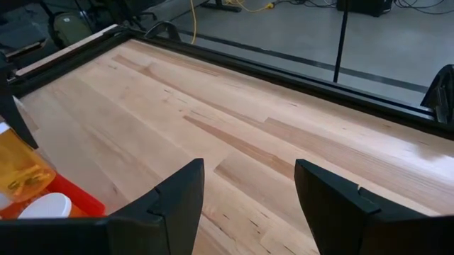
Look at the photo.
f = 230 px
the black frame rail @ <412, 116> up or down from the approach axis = down
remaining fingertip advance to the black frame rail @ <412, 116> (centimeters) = 16.2
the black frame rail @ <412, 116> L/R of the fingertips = right
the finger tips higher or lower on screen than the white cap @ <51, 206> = higher
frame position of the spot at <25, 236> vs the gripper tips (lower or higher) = lower
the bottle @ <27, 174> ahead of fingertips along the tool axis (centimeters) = 8.9
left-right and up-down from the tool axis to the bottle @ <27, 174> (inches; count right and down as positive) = (-8.0, 2.4)
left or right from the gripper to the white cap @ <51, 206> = left
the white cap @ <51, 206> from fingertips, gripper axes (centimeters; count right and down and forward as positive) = (-17.4, 8.4, 7.2)
